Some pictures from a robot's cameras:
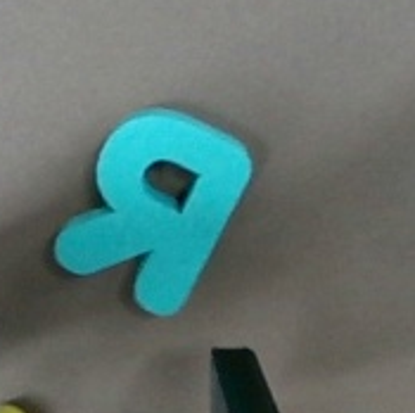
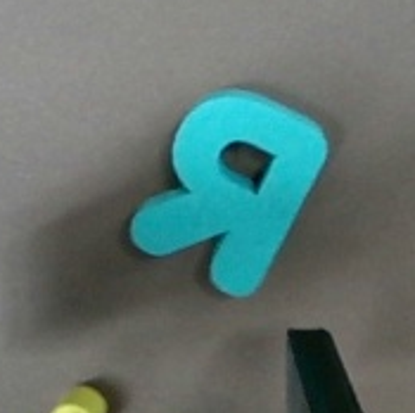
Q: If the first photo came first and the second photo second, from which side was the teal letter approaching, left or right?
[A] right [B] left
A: B
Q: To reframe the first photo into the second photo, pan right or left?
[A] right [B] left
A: B
